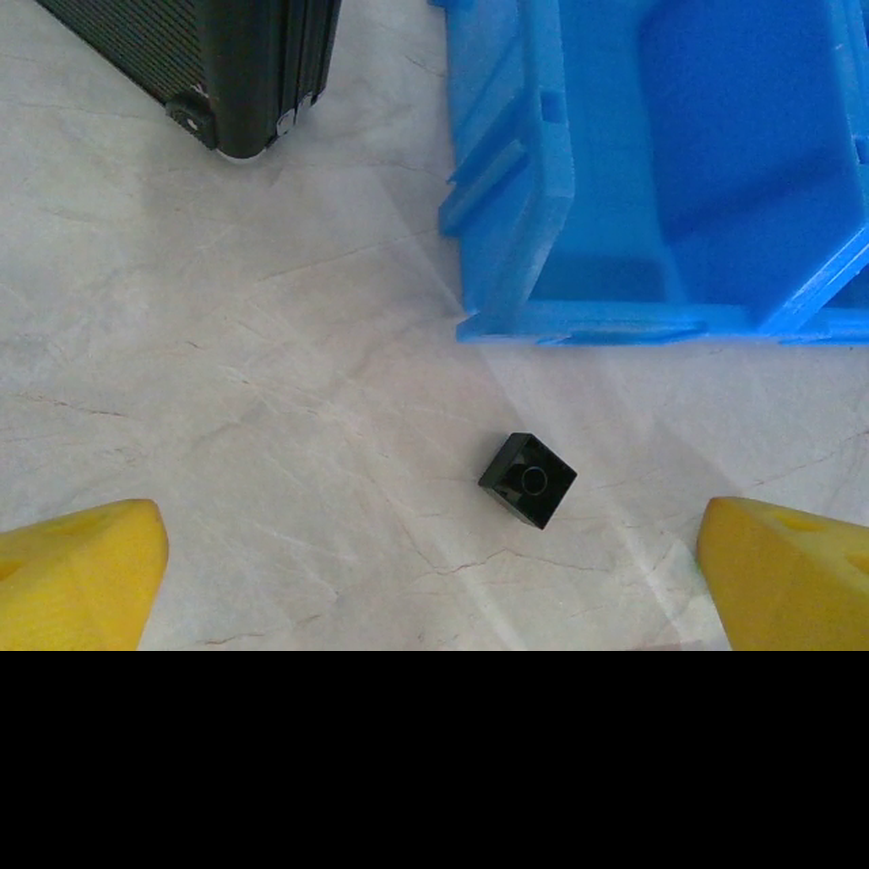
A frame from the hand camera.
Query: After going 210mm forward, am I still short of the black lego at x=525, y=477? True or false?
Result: False.
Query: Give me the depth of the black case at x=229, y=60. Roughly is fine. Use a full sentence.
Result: The image puts the black case at x=229, y=60 at a depth of 171mm.
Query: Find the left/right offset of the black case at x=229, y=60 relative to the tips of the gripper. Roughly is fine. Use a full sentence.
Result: Seen from the wrist camera, the black case at x=229, y=60 is offset from the fingertips by 64mm to the left.
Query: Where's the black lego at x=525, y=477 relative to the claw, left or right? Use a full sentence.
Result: For alignment with the black lego at x=525, y=477, the direction of travel is right.
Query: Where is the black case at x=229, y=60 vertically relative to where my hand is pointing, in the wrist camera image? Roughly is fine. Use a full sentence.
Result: The TCP, moving up or down in the tool frame to center on the black case at x=229, y=60, needs to go 75mm up.
